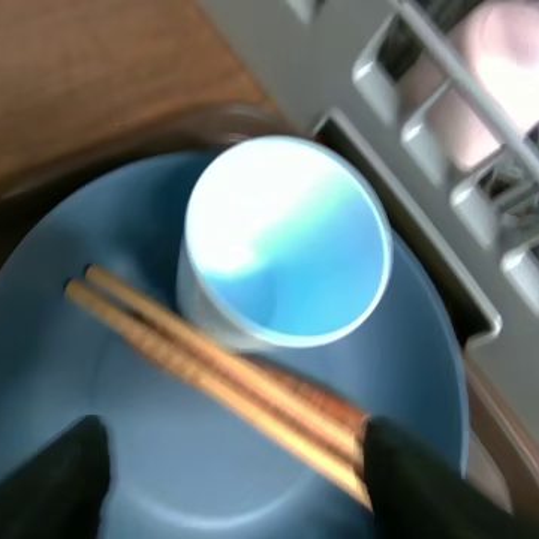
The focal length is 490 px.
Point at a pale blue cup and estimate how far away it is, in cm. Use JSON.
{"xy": [286, 237], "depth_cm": 22.4}
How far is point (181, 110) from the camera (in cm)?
28.3
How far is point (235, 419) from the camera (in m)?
0.228
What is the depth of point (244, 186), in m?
0.193
